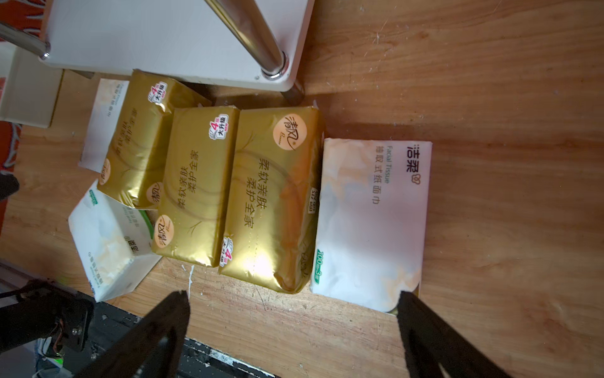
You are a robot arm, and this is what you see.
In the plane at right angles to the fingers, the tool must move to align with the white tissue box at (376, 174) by 6.6cm right and 1.6cm up.
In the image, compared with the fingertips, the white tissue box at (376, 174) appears higher.
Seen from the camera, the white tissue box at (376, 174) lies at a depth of 17.7cm.
